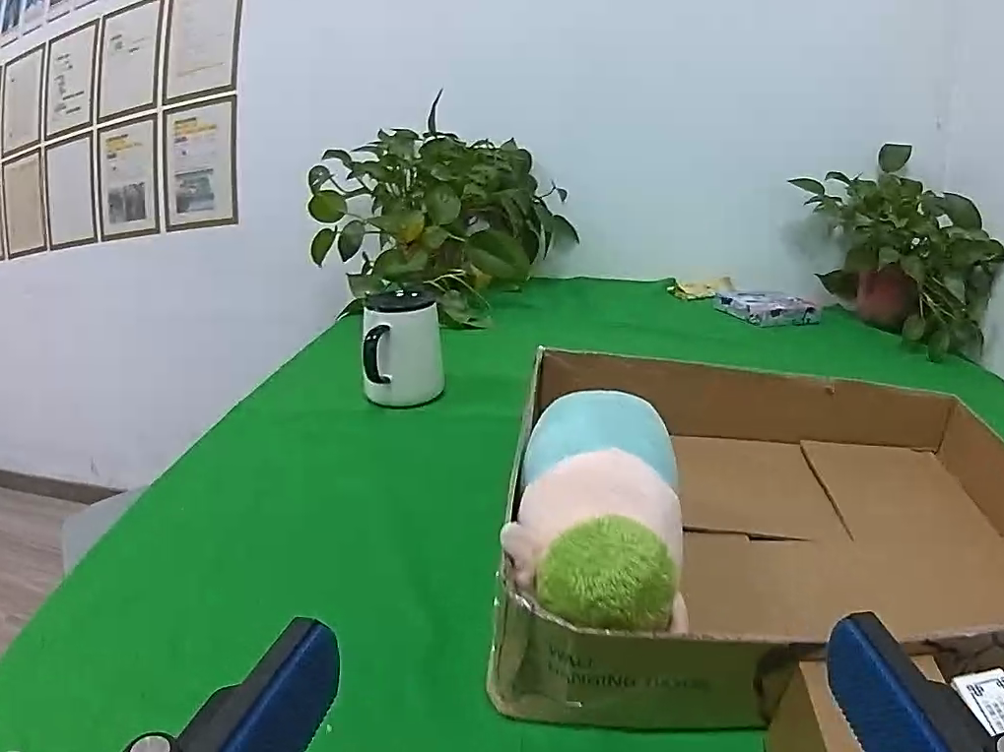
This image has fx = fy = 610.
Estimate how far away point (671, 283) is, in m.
1.430
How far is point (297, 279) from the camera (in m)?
1.450
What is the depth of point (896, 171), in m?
1.250
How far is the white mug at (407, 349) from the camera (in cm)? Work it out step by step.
Real span ≈ 9.8 cm
Edge pixels: (361, 352), (442, 347)
Span in the image = √((442 - 361)² + (352 - 347)²) = 81 px
Distance from the camera = focal length × real span / span in the image = 610 × 9.8 / 81 = 73.8 cm
